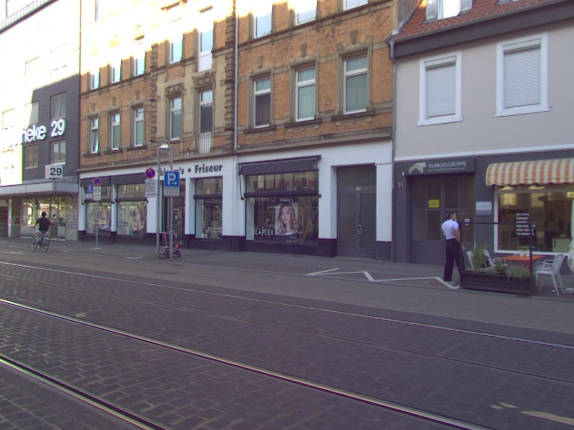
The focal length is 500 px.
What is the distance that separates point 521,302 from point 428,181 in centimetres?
973

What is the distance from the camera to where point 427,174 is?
55.9ft

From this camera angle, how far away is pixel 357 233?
18.7 meters

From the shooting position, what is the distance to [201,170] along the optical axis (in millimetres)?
23123

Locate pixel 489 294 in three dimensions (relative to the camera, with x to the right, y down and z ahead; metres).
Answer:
(4.25, 1.63, 10.85)

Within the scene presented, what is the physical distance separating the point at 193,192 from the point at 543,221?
14895 millimetres

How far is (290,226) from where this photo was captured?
20.8 m

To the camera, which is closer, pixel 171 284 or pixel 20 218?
pixel 171 284

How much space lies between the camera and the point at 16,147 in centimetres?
3584

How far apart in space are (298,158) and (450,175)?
5.87 metres

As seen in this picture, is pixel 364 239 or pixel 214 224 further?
pixel 214 224

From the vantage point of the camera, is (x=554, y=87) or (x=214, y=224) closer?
(x=554, y=87)

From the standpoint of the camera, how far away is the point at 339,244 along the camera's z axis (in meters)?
19.1

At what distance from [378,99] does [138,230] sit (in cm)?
1552

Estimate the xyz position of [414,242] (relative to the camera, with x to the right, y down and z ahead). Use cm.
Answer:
(432, 90, 1734)

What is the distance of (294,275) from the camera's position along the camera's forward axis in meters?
14.4

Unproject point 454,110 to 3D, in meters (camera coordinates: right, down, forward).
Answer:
(5.34, -3.27, 16.37)

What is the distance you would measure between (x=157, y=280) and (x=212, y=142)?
41.0 feet

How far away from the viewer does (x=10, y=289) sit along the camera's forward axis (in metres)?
9.29

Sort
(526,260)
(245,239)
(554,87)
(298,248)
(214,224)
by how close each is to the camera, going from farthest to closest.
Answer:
(214,224), (245,239), (298,248), (554,87), (526,260)

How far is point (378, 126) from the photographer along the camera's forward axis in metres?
17.7

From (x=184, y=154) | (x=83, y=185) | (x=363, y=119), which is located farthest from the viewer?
(x=83, y=185)

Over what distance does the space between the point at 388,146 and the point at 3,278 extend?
12440 millimetres
